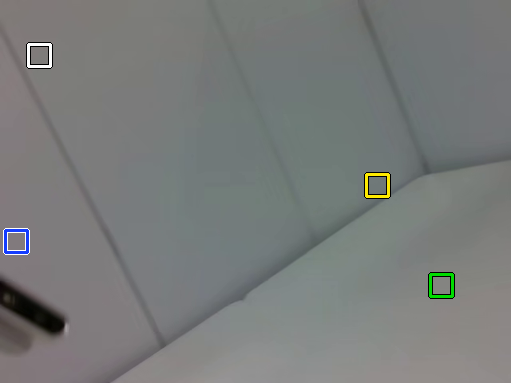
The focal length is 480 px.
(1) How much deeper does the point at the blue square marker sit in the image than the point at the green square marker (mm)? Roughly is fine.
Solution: ~137 millimetres
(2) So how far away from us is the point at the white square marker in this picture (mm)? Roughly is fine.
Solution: ~797 millimetres
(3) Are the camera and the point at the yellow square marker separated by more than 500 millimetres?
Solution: yes
